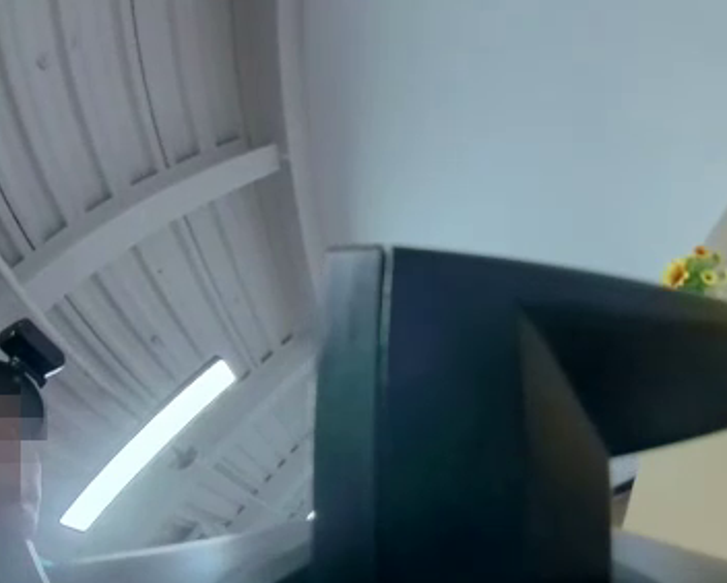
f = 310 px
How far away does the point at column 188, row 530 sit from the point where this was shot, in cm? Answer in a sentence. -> From where the picture was taken, the point at column 188, row 530 is about 247.4 cm away.
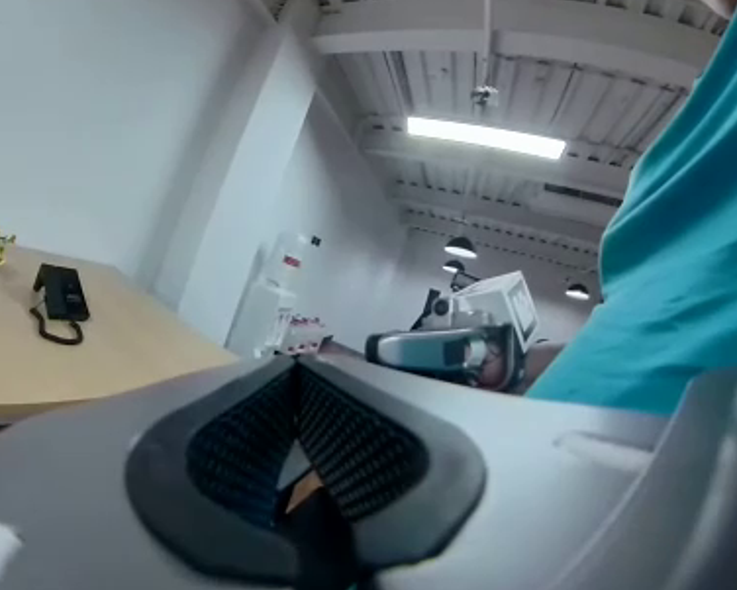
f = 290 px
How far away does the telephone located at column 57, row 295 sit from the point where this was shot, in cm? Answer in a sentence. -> From where the picture was taken, the telephone located at column 57, row 295 is about 48.3 cm away.
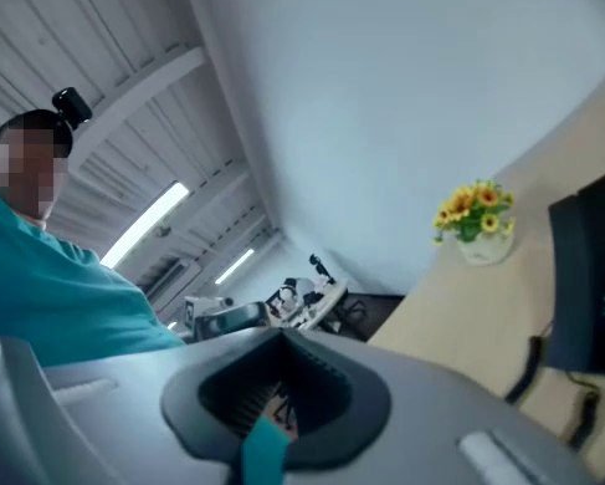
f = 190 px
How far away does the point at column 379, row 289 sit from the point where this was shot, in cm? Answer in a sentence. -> From where the picture was taken, the point at column 379, row 289 is about 231.6 cm away.
